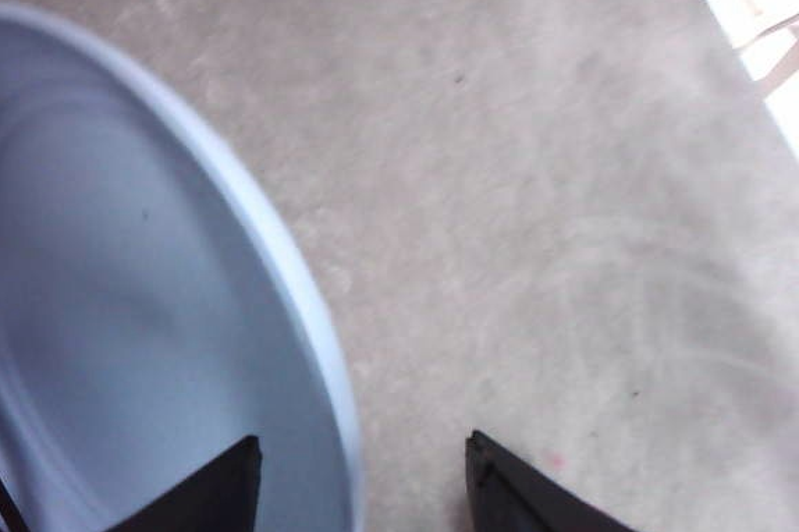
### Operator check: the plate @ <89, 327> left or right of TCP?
Left.

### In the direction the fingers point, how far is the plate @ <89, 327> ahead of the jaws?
0.08 m.

